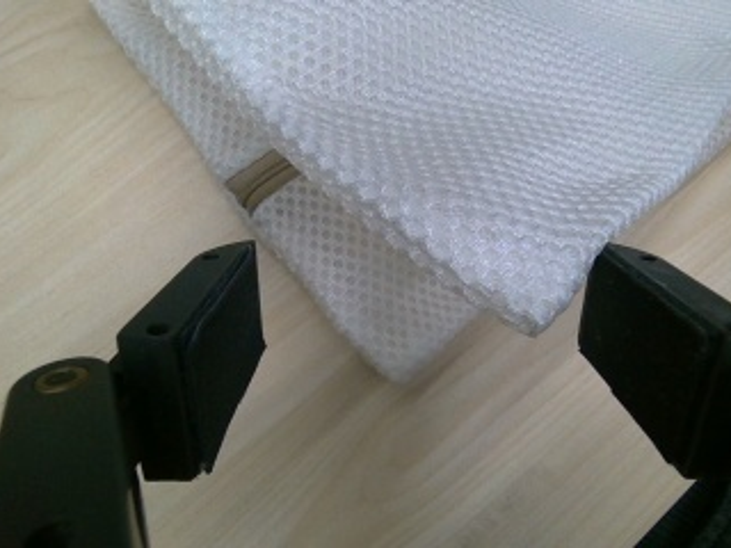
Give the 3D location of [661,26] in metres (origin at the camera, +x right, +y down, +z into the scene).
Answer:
(0.114, -0.095, 0.183)

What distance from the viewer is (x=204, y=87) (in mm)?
166

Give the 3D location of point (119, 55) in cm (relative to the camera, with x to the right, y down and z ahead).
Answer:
(-8.4, -7.5, 17.4)

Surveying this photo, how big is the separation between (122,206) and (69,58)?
56 mm

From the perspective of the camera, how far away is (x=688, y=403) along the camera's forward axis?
2.77 inches

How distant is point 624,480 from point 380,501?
0.08m

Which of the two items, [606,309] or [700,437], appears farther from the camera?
[606,309]

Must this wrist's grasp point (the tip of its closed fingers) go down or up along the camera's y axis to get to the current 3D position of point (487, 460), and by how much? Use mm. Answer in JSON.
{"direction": "down", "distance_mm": 53}

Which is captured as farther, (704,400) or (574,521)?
(574,521)

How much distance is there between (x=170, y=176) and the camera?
169 millimetres

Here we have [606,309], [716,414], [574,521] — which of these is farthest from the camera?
[574,521]

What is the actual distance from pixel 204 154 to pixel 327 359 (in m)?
0.08

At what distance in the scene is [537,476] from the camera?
159 mm

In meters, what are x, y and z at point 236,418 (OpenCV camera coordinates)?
(-0.040, 0.045, 0.157)

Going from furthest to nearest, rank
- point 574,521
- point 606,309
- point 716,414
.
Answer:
point 574,521 > point 606,309 > point 716,414

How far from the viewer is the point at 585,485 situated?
15.9 cm

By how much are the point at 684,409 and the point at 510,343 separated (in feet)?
0.31

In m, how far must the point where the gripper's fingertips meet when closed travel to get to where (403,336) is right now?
0.05

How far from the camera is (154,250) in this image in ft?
0.54

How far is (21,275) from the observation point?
0.16 m

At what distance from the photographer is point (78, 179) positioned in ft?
0.55

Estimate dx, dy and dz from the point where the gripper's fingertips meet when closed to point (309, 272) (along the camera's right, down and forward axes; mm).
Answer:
(-33, -8, 49)

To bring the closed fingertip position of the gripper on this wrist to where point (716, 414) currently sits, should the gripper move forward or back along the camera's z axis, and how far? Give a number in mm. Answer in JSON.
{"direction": "back", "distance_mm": 44}

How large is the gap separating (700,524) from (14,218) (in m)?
0.25

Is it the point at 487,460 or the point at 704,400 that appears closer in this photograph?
the point at 704,400

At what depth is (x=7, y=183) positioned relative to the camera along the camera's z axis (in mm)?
165

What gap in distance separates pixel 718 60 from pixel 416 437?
17.6 cm
